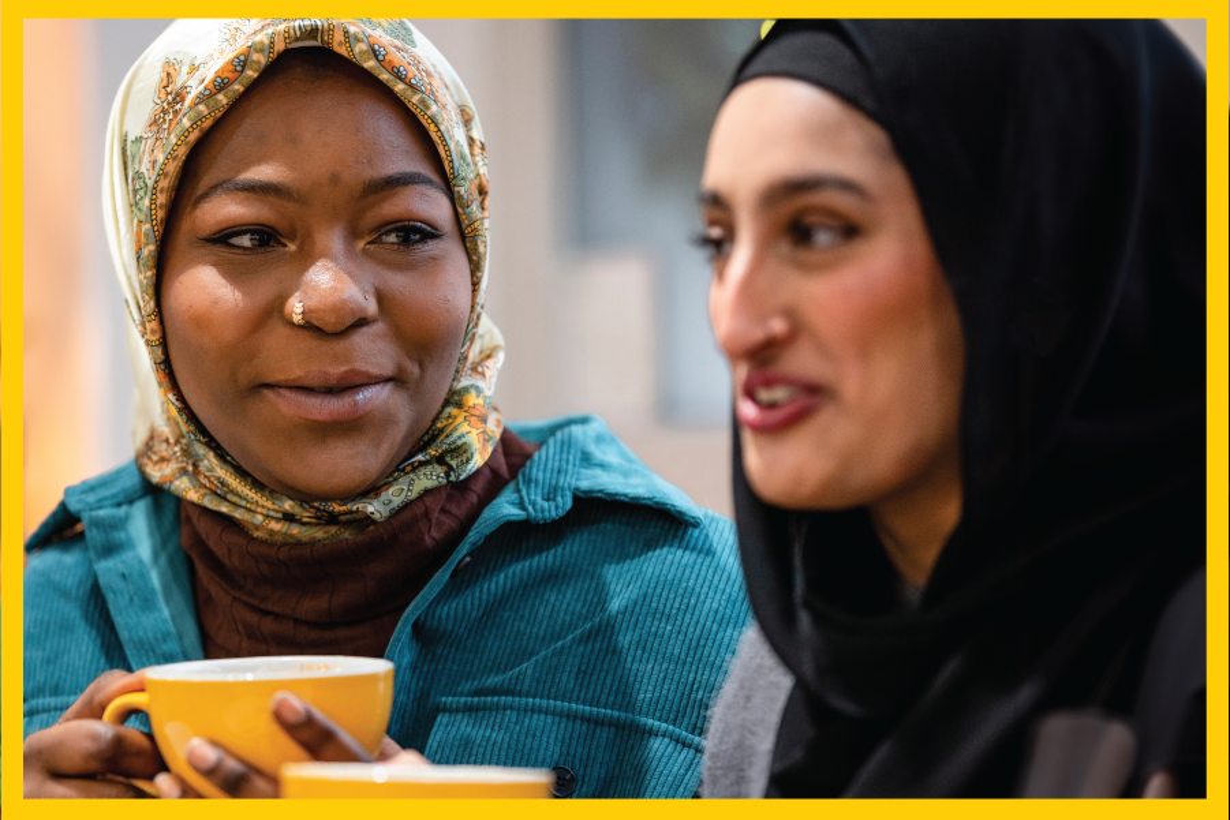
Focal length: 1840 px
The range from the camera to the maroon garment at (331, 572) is 93.3 cm.
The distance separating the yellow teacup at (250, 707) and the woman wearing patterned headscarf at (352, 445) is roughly 20.2 cm.
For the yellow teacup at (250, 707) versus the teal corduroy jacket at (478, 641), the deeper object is the teal corduroy jacket.
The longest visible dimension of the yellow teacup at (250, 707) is 10.9 cm.
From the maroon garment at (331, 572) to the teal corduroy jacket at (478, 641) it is 9.0 cm.
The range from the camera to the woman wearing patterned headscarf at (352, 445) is 86.0 cm.
